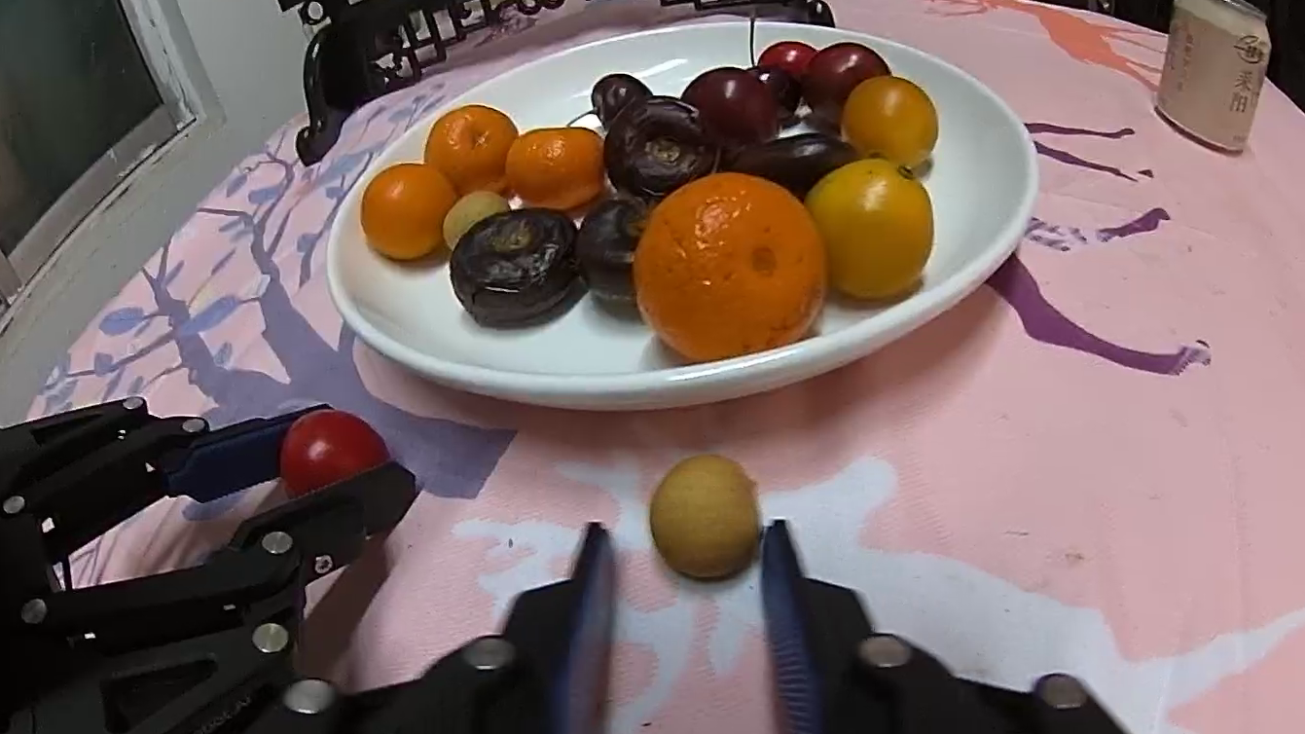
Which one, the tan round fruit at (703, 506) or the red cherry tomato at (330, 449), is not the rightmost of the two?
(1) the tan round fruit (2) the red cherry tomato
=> 2
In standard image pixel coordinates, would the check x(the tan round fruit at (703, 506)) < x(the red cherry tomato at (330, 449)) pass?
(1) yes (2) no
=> 2
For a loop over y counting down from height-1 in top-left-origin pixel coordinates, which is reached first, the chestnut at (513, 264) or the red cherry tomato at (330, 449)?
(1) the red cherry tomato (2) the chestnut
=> 1
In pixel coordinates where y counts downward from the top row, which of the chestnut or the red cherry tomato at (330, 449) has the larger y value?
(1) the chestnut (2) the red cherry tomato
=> 2
